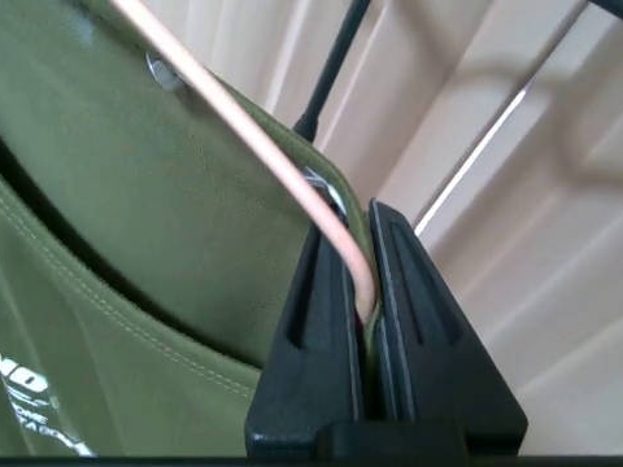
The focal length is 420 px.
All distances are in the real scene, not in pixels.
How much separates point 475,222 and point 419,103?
0.182 meters

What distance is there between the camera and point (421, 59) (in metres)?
0.530

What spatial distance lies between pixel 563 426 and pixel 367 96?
580mm

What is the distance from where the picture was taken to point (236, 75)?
0.802 m

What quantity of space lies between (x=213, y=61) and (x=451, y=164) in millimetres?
501

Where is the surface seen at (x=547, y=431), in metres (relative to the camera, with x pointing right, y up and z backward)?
(0.374, -0.314, -0.649)

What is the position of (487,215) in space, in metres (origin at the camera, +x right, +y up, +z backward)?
(0.242, 0.024, -0.569)

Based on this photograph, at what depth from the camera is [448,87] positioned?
1.727ft

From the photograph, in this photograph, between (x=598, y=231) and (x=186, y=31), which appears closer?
(x=598, y=231)

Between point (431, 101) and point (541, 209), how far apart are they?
0.196m

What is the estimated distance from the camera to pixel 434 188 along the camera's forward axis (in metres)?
0.599

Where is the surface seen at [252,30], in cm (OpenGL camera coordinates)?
(-10.0, 34.8, -72.4)

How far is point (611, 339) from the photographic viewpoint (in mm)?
521

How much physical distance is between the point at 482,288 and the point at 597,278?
0.154 m

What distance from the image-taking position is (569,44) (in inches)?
17.15

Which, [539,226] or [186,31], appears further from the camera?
[186,31]

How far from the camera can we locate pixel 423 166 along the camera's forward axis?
1.945ft

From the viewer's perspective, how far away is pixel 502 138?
51.5 centimetres

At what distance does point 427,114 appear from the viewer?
55.7 centimetres

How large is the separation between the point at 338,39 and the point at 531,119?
0.303m

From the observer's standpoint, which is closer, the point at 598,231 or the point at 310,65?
the point at 598,231
